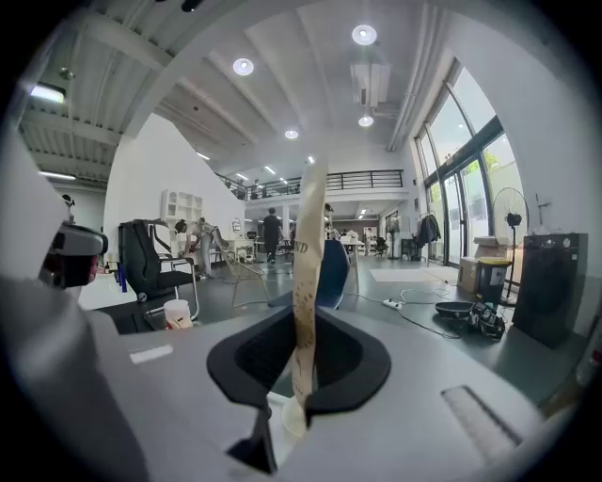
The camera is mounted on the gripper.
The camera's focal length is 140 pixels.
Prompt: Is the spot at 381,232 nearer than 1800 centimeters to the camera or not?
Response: Yes.

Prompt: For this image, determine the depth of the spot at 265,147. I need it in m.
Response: About 6.535 meters.

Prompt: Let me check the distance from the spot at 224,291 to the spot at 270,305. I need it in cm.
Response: About 163.7 centimeters.

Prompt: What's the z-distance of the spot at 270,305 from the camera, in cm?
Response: About 81.3 centimeters.

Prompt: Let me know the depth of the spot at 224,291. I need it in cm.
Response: About 198.8 centimeters.

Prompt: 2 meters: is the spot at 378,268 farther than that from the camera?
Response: Yes.

